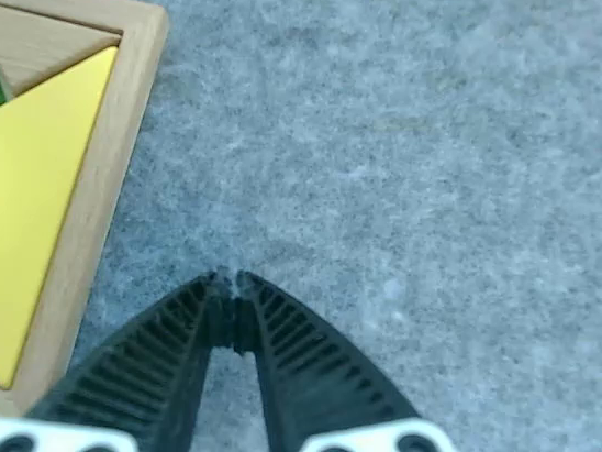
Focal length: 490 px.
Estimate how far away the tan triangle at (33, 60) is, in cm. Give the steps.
True span ~ 2.2 cm
Endpoints: (27, 89), (44, 17)
Apparent span = sqrt((44 - 27)**2 + (89 - 17)**2) = 74 px
Distance from the camera = focal length * true span / apparent span = 490 * 2.2 / 74 = 14.6 cm
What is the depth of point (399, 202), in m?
0.140
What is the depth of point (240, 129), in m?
0.145
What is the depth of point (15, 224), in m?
0.131
